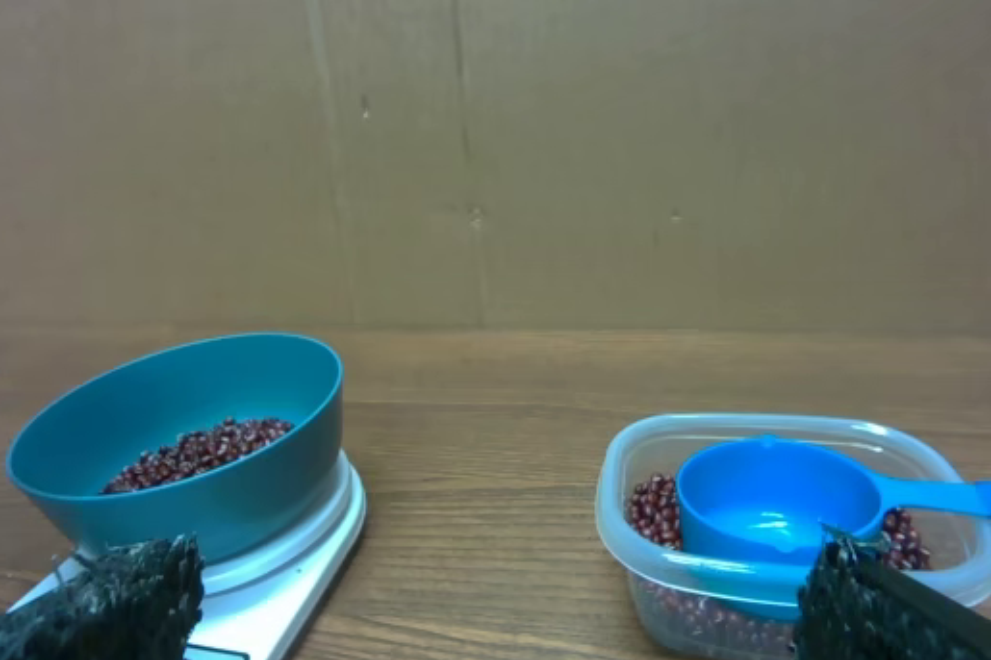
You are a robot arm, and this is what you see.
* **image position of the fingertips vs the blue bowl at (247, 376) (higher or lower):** Lower.
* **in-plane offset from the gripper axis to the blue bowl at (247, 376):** Left 6.9 in, down 4.8 in.
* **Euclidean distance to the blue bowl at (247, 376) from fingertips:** 14.4 in.
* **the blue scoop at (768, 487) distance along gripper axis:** 7.4 in.
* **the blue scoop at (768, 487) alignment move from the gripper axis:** Right 5.2 in, down 5.0 in.
